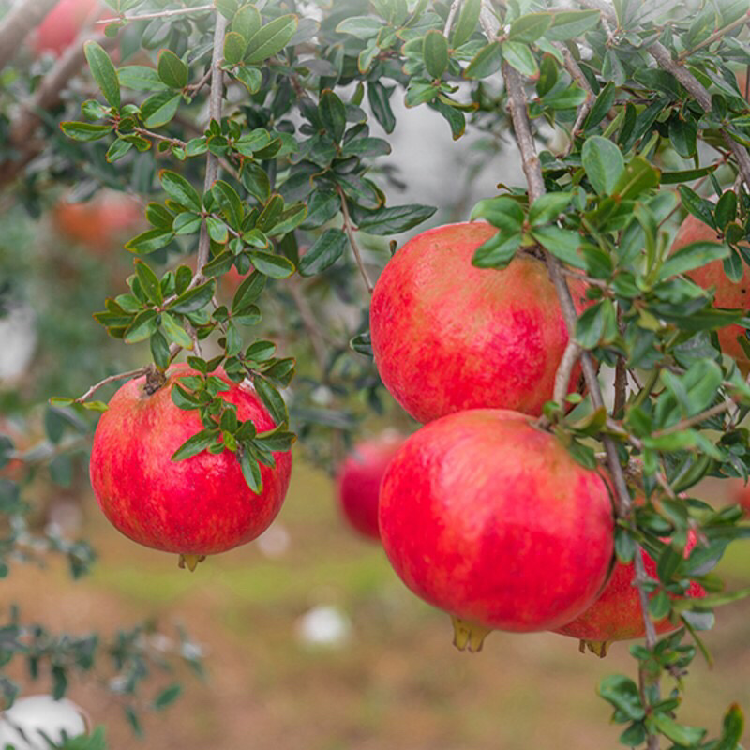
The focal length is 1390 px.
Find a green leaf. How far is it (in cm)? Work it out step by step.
Pixel: (395, 218)
Edge pixels: (358, 227), (436, 210)
Size in pixels = √((436 - 358)² + (227 - 210)²) = 80 px
Real size ≈ 4.1 cm
Distance from the camera = focal length · real size / size in pixels = 1390 · 4.1 / 80 = 71.2 cm
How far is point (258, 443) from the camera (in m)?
0.61
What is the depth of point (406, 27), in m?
0.64
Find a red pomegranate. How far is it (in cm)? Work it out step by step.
Pixel: (496, 523)
Edge pixels: (398, 450), (593, 598)
Size in pixels = √((593 - 398)² + (598 - 450)²) = 245 px
Real size ≈ 9.6 cm
Distance from the camera = focal length · real size / size in pixels = 1390 · 9.6 / 245 = 54.5 cm
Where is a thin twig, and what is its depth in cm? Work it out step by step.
Pixel: (210, 156)
Edge pixels: (199, 283), (221, 15)
Size in pixels = √((221 - 199)² + (283 - 15)²) = 269 px
Real size ≈ 12.0 cm
Distance from the camera = focal length · real size / size in pixels = 1390 · 12.0 / 269 = 62.0 cm
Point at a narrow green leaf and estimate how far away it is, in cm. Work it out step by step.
Pixel: (103, 71)
Edge pixels: (89, 40), (118, 108)
Size in pixels = √((118 - 89)² + (108 - 40)²) = 74 px
Real size ≈ 3.4 cm
Distance from the camera = focal length · real size / size in pixels = 1390 · 3.4 / 74 = 63.9 cm
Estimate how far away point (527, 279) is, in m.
0.60
